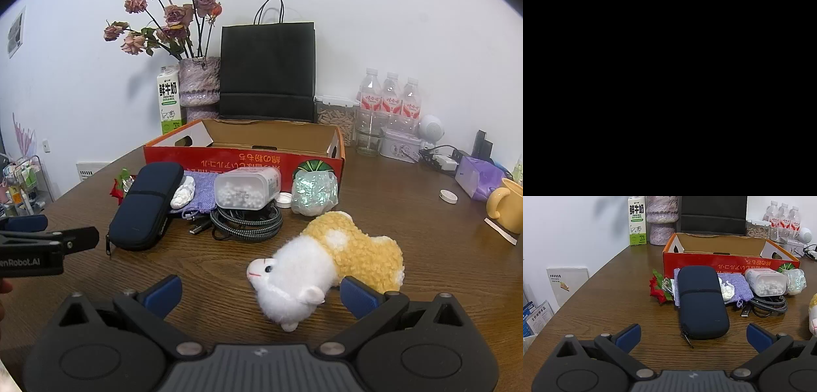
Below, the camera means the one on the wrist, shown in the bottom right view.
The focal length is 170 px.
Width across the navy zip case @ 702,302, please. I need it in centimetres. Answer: 7.0 cm
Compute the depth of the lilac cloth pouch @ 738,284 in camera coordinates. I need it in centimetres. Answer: 31.8 cm
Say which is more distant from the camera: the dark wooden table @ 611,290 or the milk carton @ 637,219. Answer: the milk carton
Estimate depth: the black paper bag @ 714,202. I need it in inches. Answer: 23.1 in
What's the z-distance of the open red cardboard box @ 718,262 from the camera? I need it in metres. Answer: 0.352 m
